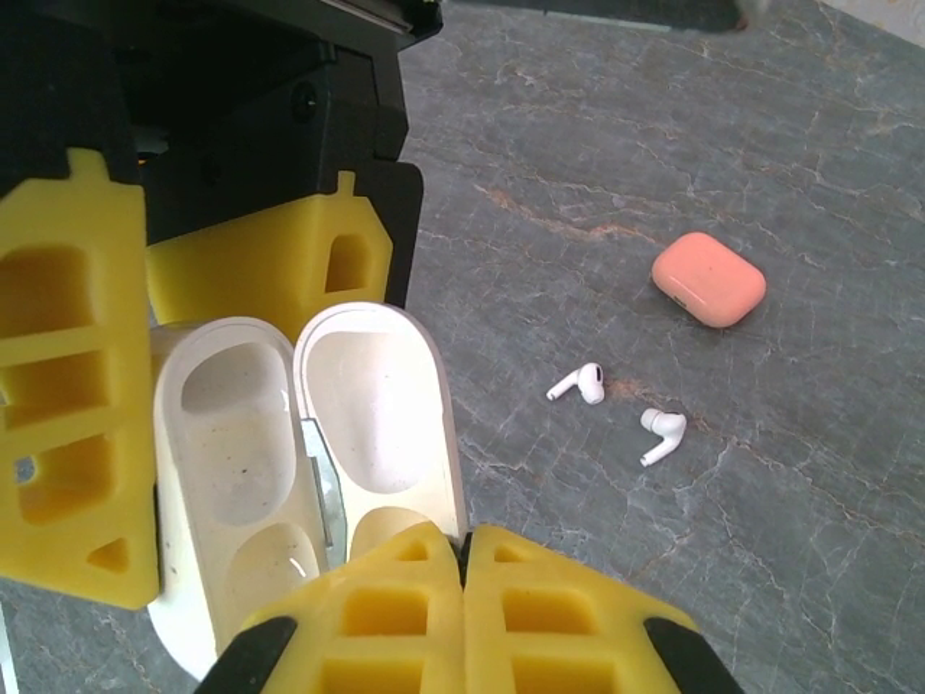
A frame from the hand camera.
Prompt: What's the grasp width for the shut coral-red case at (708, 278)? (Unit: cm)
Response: Maybe 5.9 cm.

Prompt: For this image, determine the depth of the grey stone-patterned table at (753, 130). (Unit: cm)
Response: Looks like 39.4 cm.

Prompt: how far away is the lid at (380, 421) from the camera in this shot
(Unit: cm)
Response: About 8.8 cm from the camera.

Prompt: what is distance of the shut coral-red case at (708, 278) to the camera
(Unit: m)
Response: 0.322 m, roughly.

